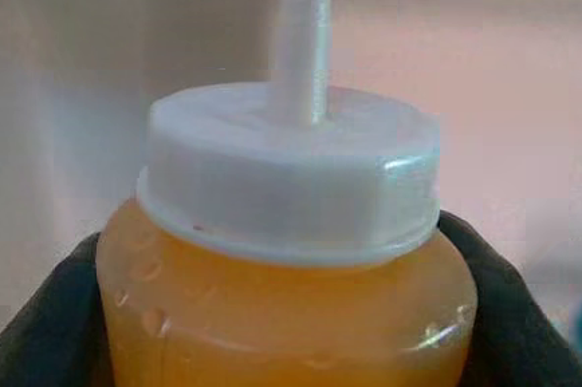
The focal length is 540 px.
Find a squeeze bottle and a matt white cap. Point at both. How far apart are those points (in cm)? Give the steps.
Squeeze bottle: at (235, 314), depth ≈ 5.6 cm
Matt white cap: at (293, 169), depth ≈ 5.4 cm
Gap in the image plane ≈ 1.6 cm
Depth gap = 5.6 − 5.4 = 0.2 cm
Total distance = √(gap in the image plane² + depth gap²) = √(1.6² + 0.2²) = 1.6 cm
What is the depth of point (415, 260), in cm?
6.4
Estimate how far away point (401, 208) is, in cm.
6.2
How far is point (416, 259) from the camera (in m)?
0.07
